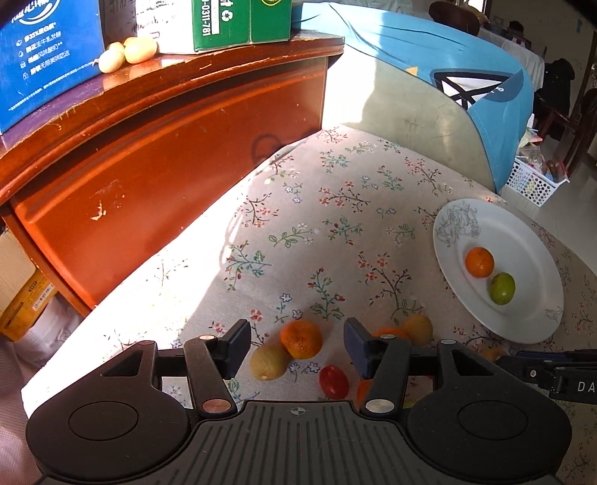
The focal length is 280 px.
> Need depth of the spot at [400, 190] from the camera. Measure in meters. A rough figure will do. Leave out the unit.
0.34
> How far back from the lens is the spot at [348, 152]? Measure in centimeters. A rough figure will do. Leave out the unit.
39
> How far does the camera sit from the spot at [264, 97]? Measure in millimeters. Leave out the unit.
294
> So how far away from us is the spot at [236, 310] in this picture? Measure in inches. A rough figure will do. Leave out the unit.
9
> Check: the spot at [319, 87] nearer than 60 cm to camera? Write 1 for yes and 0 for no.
1
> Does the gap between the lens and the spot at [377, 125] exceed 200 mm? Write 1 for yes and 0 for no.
1
